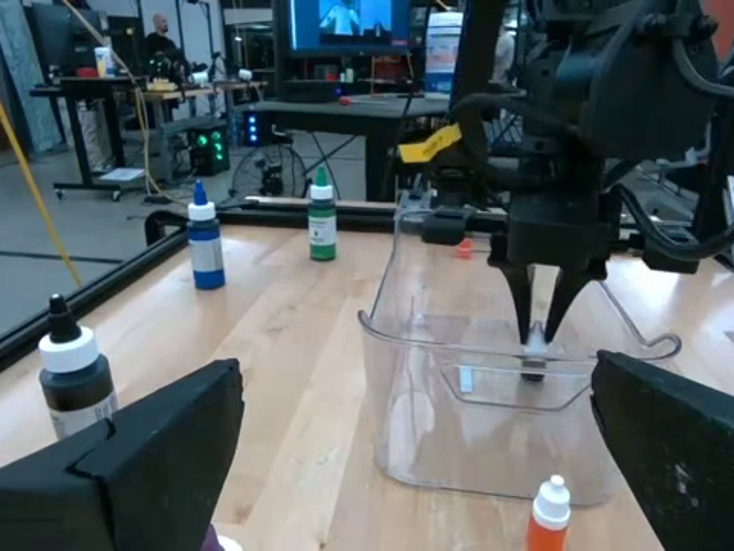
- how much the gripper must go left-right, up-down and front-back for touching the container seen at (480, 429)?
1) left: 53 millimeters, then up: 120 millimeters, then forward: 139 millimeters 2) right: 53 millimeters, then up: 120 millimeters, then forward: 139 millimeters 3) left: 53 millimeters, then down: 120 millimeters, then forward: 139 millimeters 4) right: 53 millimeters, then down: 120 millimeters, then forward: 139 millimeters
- 4) right: 53 millimeters, then down: 120 millimeters, then forward: 139 millimeters
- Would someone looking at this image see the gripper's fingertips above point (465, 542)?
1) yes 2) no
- 1) yes
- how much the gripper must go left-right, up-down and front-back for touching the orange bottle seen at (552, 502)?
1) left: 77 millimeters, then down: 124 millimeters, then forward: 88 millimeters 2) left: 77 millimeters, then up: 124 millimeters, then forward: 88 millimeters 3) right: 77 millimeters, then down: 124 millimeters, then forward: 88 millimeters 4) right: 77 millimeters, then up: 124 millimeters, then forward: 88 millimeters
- 3) right: 77 millimeters, then down: 124 millimeters, then forward: 88 millimeters
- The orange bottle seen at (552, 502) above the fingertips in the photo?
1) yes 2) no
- 2) no
